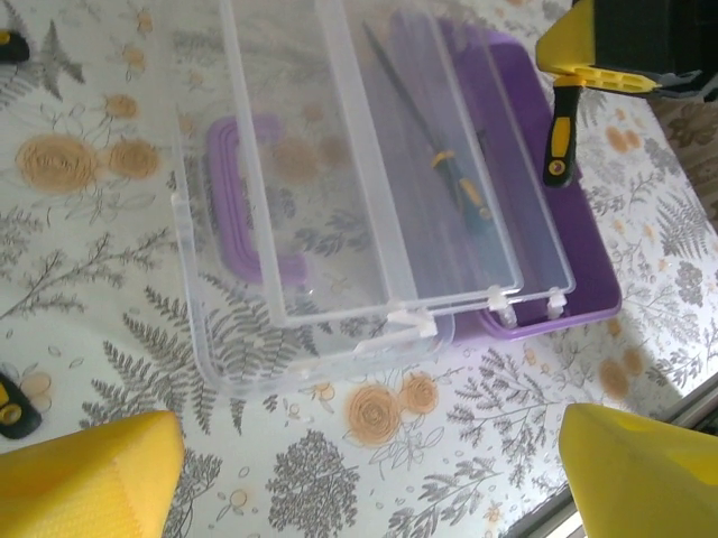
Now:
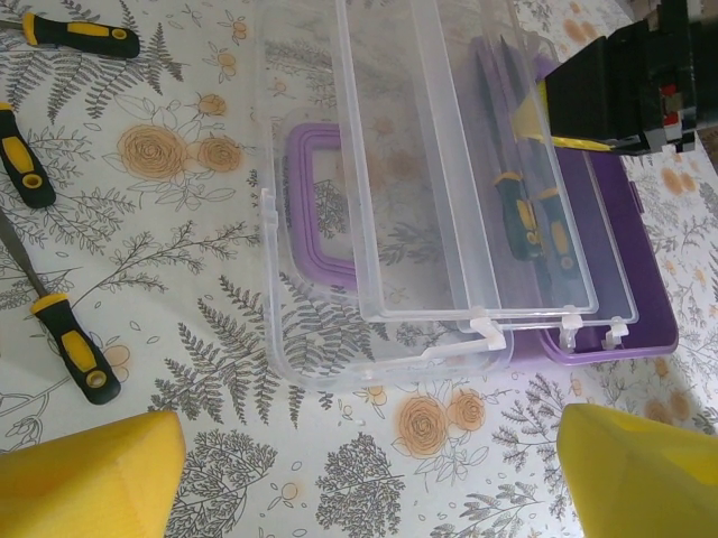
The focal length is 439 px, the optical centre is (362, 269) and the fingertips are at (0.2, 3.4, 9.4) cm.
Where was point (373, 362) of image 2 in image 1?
[317, 358]
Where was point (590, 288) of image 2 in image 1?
[514, 266]
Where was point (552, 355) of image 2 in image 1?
[493, 333]
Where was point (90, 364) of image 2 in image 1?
[3, 399]
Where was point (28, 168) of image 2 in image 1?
out of view
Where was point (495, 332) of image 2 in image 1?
[422, 320]
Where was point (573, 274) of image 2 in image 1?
[499, 253]
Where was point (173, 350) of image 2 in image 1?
[99, 370]
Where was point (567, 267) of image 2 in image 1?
[493, 246]
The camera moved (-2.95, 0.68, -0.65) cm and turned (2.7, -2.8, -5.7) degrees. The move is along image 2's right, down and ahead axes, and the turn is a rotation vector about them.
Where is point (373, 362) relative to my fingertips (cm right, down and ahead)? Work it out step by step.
Match in image 1: (317, 358)
Lens distortion: small
Corrected for the turn = (317, 358) rotated by (-2.7, 2.8, 5.7) degrees = (329, 375)
Shift in x = 329 − 373 = -44 px
Pixels from centre = 329 − 362 = -33 px
Depth = (focal length × move right − pixels from centre × move ahead) ÷ shift = (439 × (-2.95) − (-33) × (-0.65)) ÷ (-44) = (-1295.05 − 21.45) ÷ (-44) = -1316.5 ÷ (-44) = 29.9 cm
Right of the camera = (x − centre x) × depth ÷ focal length = (373 − 362) × 29.9 ÷ 439 = 0.7 cm
Down from the camera = (y − centre y) × depth ÷ focal length = (362 − 269) × 29.9 ÷ 439 = 6.3 cm
From the fingertips = (right, down, depth) − fingertips = (0.7, 6.3, 29.9) − (0.2, 3.4, 9.4) = (0.5, 2.9, 20.5) cm
Would the fingertips close on that exact spot? no
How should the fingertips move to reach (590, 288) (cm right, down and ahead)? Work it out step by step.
Match in image 1: (514, 266)
Lens distortion: small
Corrected for the turn = (514, 266) rotated by (-2.7, 2.8, 5.7) degrees = (537, 303)
Shift in x = 537 − 590 = -53 px
Pixels from centre = 537 − 362 = 175 px
Depth = (focal length × move right − pixels from centre × move ahead) ÷ shift = (439 × (-2.95) − 175 × (-0.65)) ÷ (-53) = (-1295.05 − (-113.75)) ÷ (-53) = -1181.3 ÷ (-53) = 22.3 cm
Right of the camera = (x − centre x) × depth ÷ focal length = (590 − 362) × 22.3 ÷ 439 = 11.6 cm
Down from the camera = (y − centre y) × depth ÷ focal length = (288 − 269) × 22.3 ÷ 439 = 1.0 cm
From the fingertips = (right, down, depth) − fingertips = (11.6, 1.0, 22.3) − (0.2, 3.4, 9.4) = (11.4, -2.4, 12.9) cm
Would the fingertips close on that exact spot? no
